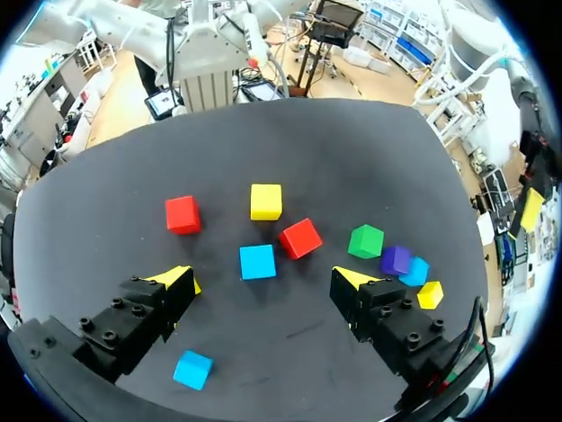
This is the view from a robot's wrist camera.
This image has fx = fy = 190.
In this picture, how far from the camera is the spot at pixel (370, 246)?
roughly 19.5cm
In the actual world, the spot at pixel (258, 193) is how far from the spot at pixel (253, 222)?
roughly 3.7cm
Estimate the camera's range to the spot at pixel (287, 254).
roughly 20.5cm
